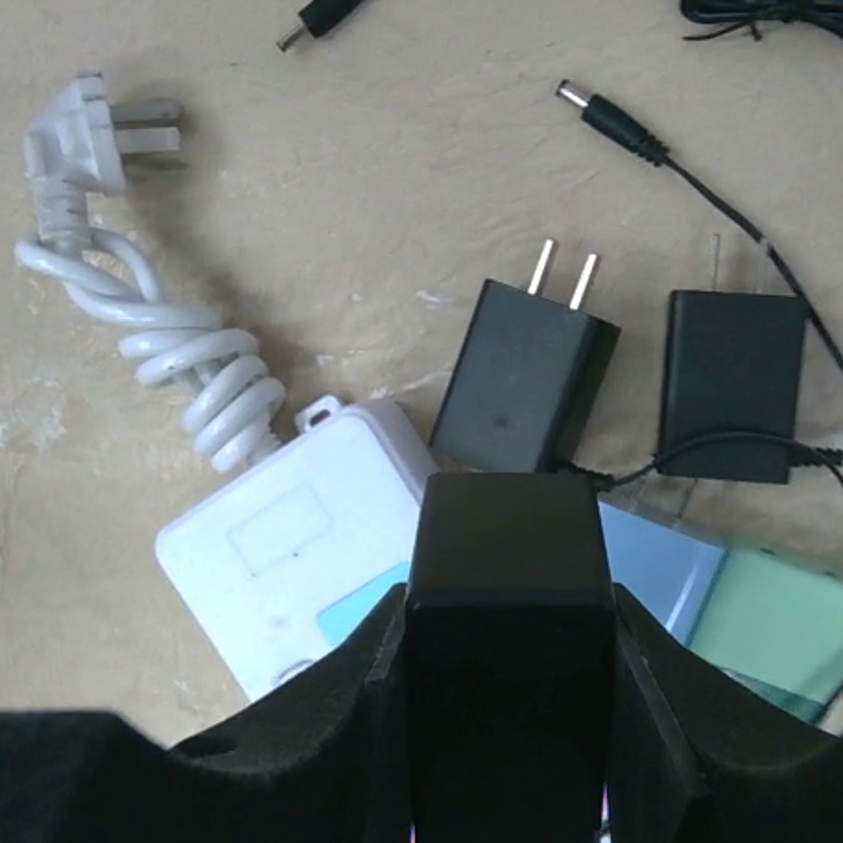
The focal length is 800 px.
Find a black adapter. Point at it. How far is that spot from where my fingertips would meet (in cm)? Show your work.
Where the fingertips would meet: at (513, 595), depth ≈ 14.8 cm
Black adapter: at (735, 332), depth ≈ 20.4 cm
Forward = object depth − fingertip depth = 20.4 − 14.8 = 5.6 cm
Right of the fingertips ≈ 5.6 cm
Down from the fingertips ≈ -5.7 cm
Straight-line distance = √(forward² + right² + down²) = √(5.6² + 5.6² + (-5.7)²) = 9.8 cm
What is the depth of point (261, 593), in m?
0.22
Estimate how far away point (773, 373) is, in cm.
20.5
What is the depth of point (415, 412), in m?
0.24
